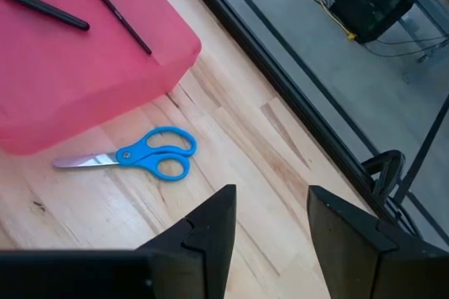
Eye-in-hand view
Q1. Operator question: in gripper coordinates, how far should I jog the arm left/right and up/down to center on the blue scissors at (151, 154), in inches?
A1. Left 4.1 inches and down 1.6 inches

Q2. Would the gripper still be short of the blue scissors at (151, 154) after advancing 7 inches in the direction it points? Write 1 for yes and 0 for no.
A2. 0

